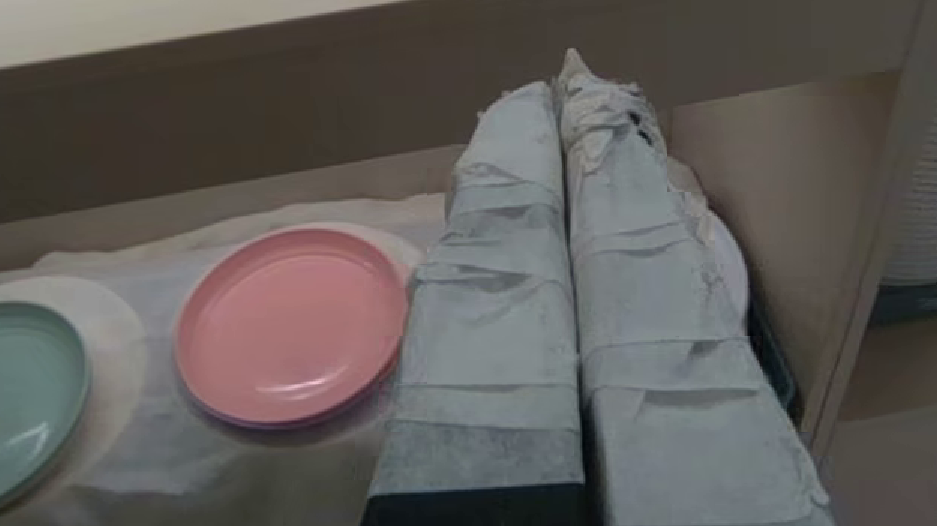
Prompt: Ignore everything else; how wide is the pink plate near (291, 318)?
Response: Approx. 19.3 cm

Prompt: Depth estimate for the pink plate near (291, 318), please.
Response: Approx. 81.1 cm

